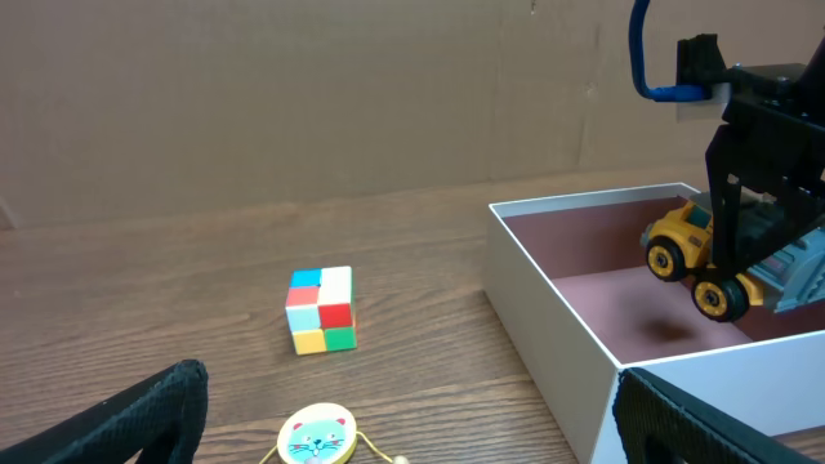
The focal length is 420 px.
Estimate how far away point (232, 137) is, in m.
0.55
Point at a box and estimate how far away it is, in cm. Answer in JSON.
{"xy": [642, 334], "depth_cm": 34.5}
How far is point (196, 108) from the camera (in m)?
0.52
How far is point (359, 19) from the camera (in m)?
0.51
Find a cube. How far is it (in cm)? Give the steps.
Location: (319, 297)
Edge pixels: (317, 269), (322, 350)
Apparent size = √((322 - 317)² + (350 - 269)²) = 81 px
Physical size ≈ 6.6 cm
Depth = focal length × physical size / apparent size = 420 × 6.6 / 81 = 34.2 cm
